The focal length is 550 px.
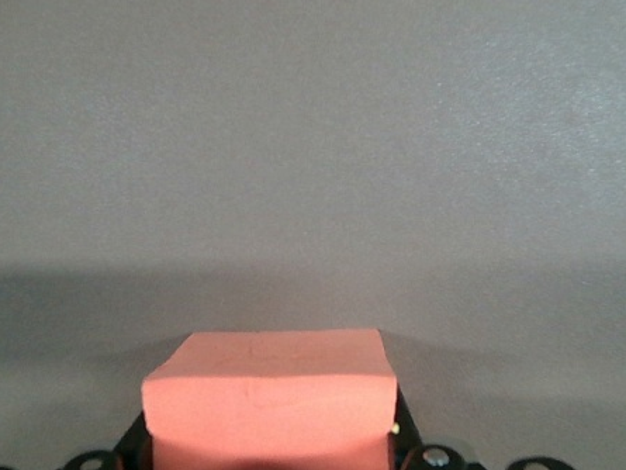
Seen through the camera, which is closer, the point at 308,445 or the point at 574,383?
the point at 308,445

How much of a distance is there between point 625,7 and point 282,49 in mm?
115

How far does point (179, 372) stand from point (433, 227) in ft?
0.312

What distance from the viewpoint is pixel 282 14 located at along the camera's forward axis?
7.05 inches

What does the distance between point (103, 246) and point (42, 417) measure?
63 millimetres

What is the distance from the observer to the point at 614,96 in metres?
0.176

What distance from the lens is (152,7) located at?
0.181 meters

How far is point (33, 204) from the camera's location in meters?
0.187

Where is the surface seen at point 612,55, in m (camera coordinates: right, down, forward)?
(0.099, -0.059, 0.175)

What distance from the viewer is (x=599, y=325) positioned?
7.11 inches

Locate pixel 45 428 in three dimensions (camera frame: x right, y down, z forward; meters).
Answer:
(-0.092, 0.067, 0.191)

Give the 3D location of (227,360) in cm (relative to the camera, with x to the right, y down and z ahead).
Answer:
(-2.2, 3.2, 14.1)

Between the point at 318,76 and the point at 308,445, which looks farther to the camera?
the point at 318,76

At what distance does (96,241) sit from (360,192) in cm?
9.1

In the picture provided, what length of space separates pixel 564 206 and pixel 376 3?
9.2 cm

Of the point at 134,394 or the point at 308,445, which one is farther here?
the point at 134,394

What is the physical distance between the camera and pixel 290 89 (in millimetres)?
180

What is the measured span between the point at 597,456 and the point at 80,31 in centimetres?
22.5

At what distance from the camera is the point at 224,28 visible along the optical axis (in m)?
0.180

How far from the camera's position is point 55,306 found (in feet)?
0.618

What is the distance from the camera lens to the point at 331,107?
180 mm
